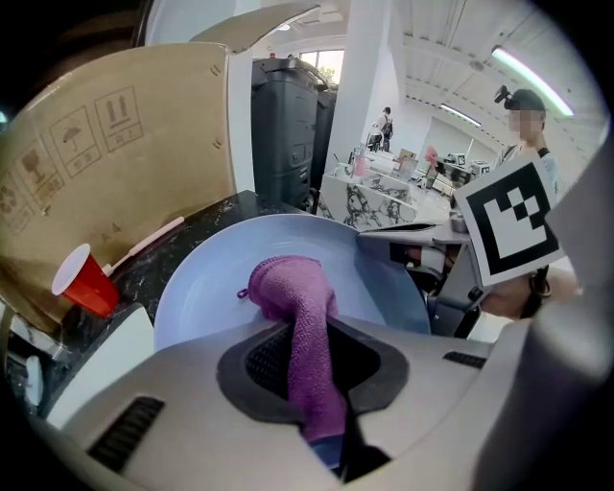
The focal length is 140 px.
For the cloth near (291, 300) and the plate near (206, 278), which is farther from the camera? The plate.
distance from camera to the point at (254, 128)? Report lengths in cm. 56.4 cm.
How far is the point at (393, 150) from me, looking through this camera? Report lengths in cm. 371.1 cm.
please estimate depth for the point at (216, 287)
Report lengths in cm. 14.2 cm.
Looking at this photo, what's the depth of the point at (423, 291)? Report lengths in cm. 13.0 cm.
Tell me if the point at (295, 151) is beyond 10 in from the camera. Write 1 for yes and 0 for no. 1
